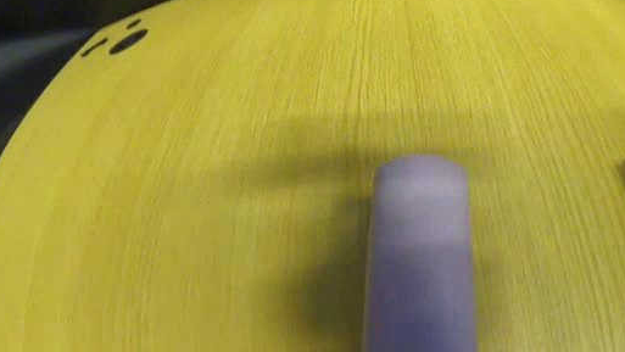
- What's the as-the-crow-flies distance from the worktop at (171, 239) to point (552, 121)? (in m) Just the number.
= 0.235
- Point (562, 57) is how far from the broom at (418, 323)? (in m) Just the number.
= 0.255
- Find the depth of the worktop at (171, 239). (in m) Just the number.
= 0.214
